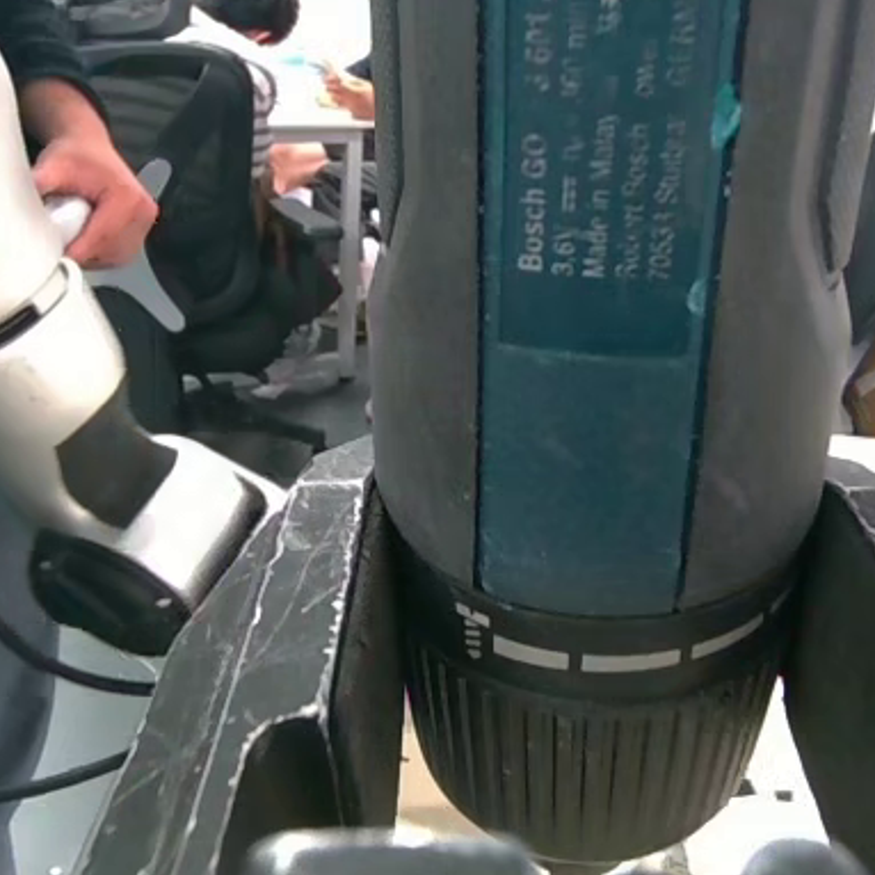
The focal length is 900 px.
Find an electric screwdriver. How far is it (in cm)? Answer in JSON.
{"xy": [624, 115], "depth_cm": 5.7}
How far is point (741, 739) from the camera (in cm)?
8.6
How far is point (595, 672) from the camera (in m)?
0.072
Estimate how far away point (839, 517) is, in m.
0.075
